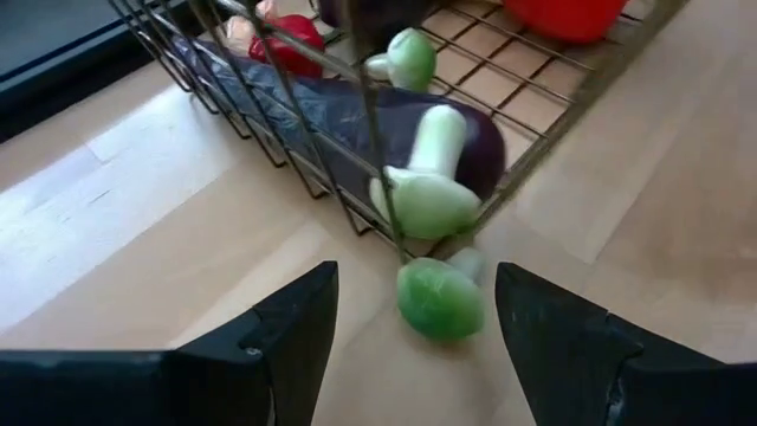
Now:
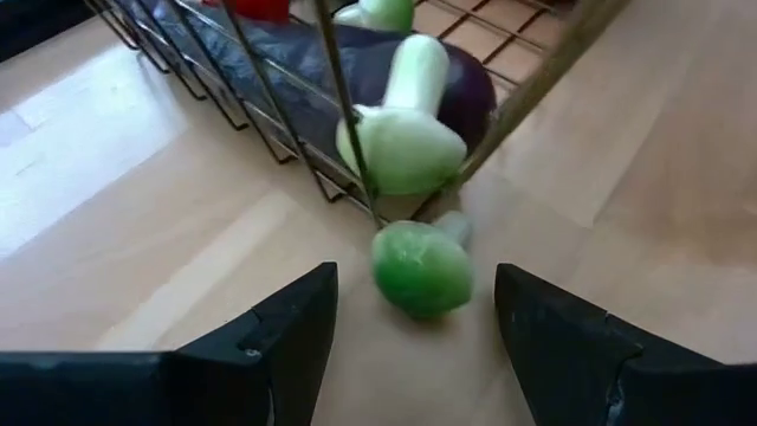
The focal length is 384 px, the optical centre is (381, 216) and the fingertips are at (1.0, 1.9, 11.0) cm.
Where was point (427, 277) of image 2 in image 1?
[444, 307]
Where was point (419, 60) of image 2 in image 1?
[441, 129]
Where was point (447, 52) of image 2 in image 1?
[465, 120]
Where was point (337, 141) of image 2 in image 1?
[370, 192]
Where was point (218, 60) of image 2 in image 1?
[266, 112]
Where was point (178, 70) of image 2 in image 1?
[228, 114]
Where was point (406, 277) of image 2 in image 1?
[425, 306]
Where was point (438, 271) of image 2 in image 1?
[453, 302]
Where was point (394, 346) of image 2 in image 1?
[411, 364]
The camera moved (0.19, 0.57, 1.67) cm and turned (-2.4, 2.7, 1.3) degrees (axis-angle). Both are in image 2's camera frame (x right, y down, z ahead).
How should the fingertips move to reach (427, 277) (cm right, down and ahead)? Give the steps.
Same point in image 1: (444, 307)
Lens distortion: small, but the point shifts too little to triangulate reliably
Estimated depth ~ 9.2 cm
Right of the camera = (x - centre x) * depth / focal length = (427 - 381) * 9.2 / 384 = 1.1 cm
Down from the camera = (y - centre y) * depth / focal length = (277 - 216) * 9.2 / 384 = 1.5 cm
From the fingertips = (right, down, depth) - fingertips = (1.1, 1.5, 9.2) - (1.0, 1.9, 11.0) = (0.1, -0.4, -1.8) cm
Between the fingers? maybe
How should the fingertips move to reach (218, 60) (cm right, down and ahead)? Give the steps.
Same point in image 1: (266, 112)
Lens distortion: small
Corrected for the turn = (266, 112) rotated by (2.4, -2.7, -1.3) degrees = (242, 96)
Parallax in y = 96 - 60 = 36 px
Pixels from centre = 96 - 216 = -120 px
Depth = (focal length * move down - pixels from centre * move ahead) / parallax = (384 * 0.57 - (-120) * 1.67) / 36 = (218.88 - (-200.4)) / 36 = 419.28 / 36 = 11.6 cm
Right of the camera = (x - centre x) * depth / focal length = (218 - 381) * 11.6 / 384 = -4.9 cm
Down from the camera = (y - centre y) * depth / focal length = (60 - 216) * 11.6 / 384 = -4.7 cm
From the fingertips = (right, down, depth) - fingertips = (-4.9, -4.7, 11.6) - (1.0, 1.9, 11.0) = (-5.9, -6.6, 0.6) cm
Between the fingers? no
